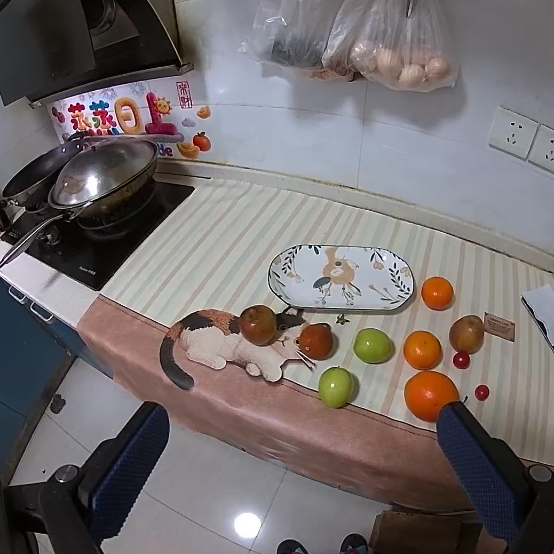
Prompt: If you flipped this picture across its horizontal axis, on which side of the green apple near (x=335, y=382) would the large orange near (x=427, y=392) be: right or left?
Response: right

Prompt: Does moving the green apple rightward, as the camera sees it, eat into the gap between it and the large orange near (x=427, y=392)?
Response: yes

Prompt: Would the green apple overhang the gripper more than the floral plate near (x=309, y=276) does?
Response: no

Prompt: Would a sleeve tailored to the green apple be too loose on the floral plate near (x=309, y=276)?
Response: no

